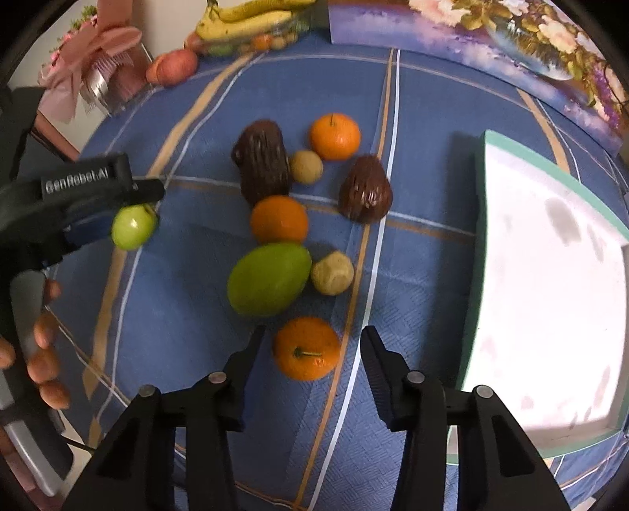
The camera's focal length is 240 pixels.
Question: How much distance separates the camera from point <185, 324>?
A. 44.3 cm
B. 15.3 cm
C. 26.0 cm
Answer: B. 15.3 cm

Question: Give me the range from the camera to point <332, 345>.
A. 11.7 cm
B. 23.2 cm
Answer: A. 11.7 cm

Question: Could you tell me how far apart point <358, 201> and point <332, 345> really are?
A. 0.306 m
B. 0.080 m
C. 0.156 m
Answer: B. 0.080 m

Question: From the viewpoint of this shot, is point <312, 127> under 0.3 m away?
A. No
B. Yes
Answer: B. Yes

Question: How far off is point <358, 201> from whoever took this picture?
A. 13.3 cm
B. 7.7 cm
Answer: A. 13.3 cm

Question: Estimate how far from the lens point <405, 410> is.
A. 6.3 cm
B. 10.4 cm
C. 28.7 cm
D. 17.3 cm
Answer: A. 6.3 cm

